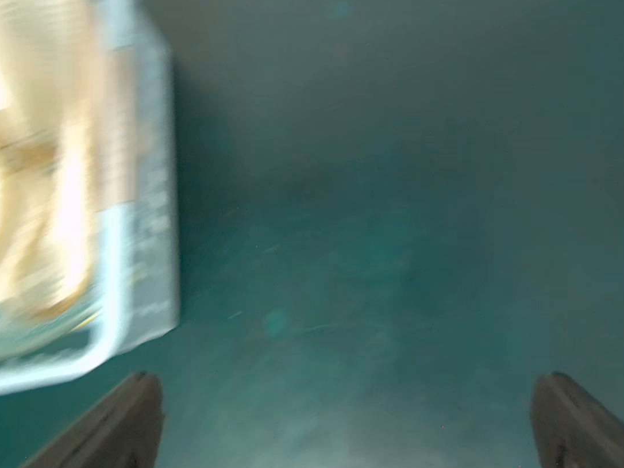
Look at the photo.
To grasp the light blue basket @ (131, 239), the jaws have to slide left.
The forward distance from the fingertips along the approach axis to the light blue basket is 9.8 cm.
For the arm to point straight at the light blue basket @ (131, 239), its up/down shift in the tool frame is 2.6 cm down.
